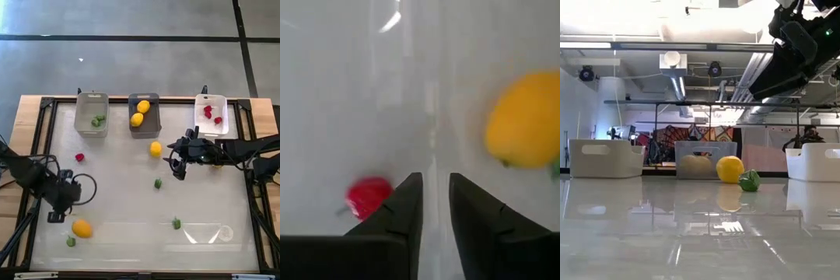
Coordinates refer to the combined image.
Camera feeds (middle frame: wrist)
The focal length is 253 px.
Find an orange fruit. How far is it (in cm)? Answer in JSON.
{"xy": [532, 119], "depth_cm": 16.4}
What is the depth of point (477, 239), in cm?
7.1
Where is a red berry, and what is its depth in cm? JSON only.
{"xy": [368, 194], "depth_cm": 18.9}
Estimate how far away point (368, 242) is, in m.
0.035
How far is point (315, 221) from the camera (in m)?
0.209
